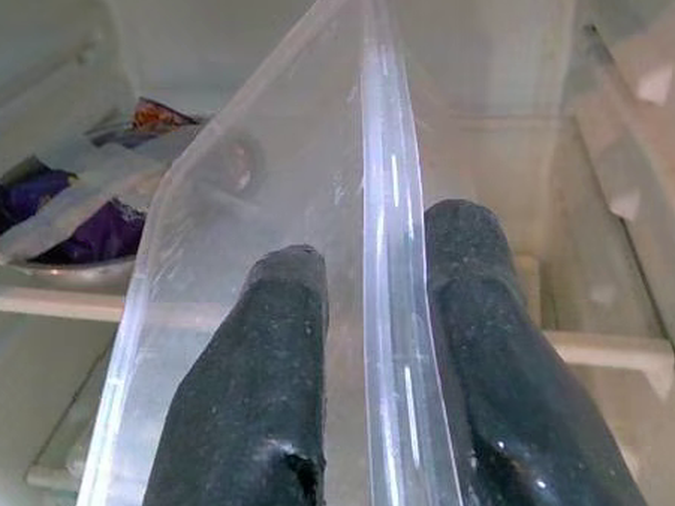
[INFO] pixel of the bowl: (84,223)
